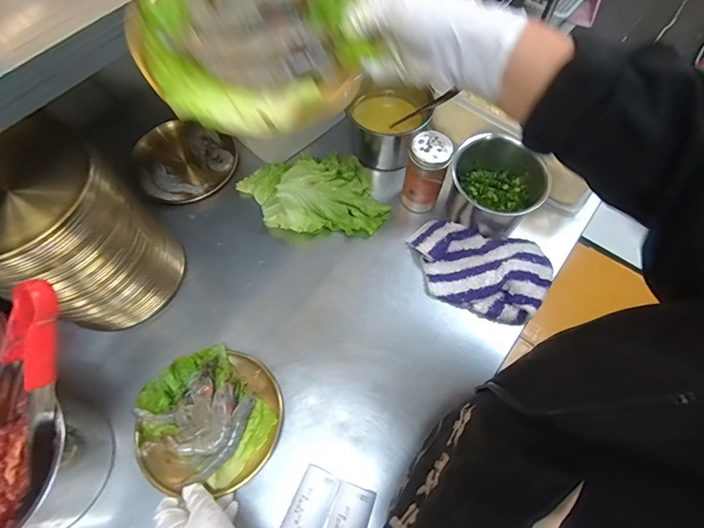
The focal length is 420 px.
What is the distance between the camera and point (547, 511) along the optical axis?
0.192 metres

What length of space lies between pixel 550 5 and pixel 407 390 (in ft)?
5.743

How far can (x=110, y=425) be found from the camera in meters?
0.528

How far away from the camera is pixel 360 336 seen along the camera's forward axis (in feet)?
1.848

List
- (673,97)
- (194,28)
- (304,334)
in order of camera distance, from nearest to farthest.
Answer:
1. (673,97)
2. (194,28)
3. (304,334)

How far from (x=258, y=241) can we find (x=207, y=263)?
0.260ft

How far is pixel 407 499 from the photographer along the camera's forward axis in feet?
1.018

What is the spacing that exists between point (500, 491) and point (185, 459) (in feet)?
1.286

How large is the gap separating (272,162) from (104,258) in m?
0.286

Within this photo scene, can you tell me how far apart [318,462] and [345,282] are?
0.779ft

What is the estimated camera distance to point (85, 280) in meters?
0.497

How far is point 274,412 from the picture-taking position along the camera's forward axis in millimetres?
520

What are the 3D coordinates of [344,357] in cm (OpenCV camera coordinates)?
(-0.9, 12.4, 55.2)

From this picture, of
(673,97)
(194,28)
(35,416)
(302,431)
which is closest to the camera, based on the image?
(673,97)

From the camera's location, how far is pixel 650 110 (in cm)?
27.6

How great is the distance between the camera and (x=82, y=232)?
0.458m

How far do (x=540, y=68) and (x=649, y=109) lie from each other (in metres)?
0.080

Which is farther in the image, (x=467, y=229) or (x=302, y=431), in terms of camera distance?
(x=467, y=229)

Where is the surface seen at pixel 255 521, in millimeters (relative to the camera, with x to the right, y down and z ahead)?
(-108, 294, 482)

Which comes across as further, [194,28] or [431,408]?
[431,408]

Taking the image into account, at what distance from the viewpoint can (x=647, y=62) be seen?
10.97 inches

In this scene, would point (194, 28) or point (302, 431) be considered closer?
point (194, 28)

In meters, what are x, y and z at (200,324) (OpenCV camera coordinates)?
(-0.209, 0.085, 0.592)
